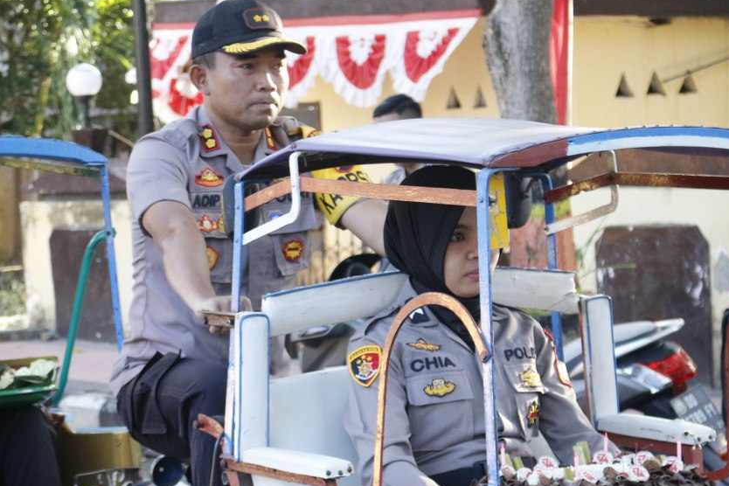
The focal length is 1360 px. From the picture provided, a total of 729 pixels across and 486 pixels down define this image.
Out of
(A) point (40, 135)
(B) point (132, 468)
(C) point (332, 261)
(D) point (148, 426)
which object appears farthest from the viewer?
(A) point (40, 135)

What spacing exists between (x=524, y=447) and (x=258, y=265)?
3.56 ft

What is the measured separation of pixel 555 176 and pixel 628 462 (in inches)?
156

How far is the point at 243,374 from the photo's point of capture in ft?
10.7

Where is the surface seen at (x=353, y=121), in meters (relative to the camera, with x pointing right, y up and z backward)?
(-0.11, 1.26, -14.15)

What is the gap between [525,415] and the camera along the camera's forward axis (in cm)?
336

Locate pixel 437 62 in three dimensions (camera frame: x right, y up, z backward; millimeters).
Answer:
(630, 1555, -11768)

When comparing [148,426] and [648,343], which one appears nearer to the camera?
[148,426]

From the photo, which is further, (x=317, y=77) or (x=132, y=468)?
(x=317, y=77)

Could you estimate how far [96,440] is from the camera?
4.93 m

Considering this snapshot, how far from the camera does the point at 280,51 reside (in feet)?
12.7

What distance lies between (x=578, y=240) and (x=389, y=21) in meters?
3.29

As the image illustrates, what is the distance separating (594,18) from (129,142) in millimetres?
7654

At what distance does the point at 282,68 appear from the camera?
3986 millimetres

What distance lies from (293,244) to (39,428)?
4.38 ft

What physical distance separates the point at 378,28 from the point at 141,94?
2266 mm

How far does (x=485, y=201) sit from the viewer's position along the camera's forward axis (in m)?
2.63

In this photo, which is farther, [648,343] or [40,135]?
[40,135]

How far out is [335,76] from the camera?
12.7m

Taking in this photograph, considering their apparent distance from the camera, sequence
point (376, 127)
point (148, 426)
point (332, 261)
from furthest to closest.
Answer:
1. point (332, 261)
2. point (148, 426)
3. point (376, 127)

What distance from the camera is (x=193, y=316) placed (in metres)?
3.85

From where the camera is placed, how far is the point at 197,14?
44.0 ft

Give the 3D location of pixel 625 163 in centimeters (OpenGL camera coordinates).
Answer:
(192, 59, -1000)
